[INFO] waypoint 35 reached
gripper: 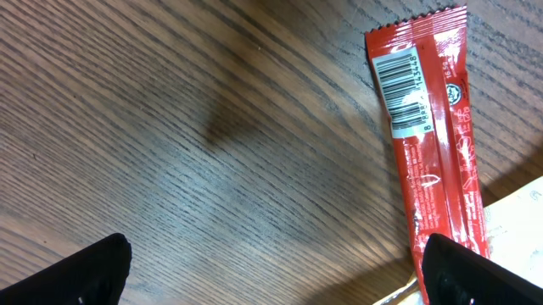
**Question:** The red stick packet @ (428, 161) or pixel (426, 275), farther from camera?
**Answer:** It would be the red stick packet @ (428, 161).

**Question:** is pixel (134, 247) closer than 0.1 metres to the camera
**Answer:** No.

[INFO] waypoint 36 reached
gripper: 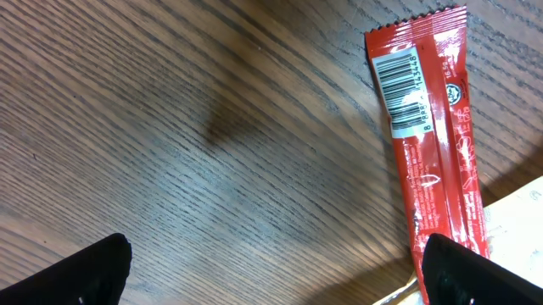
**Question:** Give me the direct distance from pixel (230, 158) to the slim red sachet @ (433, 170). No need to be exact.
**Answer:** My estimate is 0.09 metres.

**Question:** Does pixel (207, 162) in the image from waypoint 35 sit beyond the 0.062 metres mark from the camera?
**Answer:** Yes.

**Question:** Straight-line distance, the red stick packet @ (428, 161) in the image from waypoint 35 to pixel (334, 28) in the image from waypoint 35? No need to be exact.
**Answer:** 0.07 metres or so.

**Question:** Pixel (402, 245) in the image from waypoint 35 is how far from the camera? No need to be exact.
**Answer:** Somewhere near 0.14 metres.

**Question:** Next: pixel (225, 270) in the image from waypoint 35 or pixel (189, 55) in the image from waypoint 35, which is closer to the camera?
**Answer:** Pixel (189, 55) in the image from waypoint 35 sits closer.

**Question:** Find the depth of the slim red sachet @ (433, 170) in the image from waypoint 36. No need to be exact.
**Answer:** About 0.12 metres from the camera.

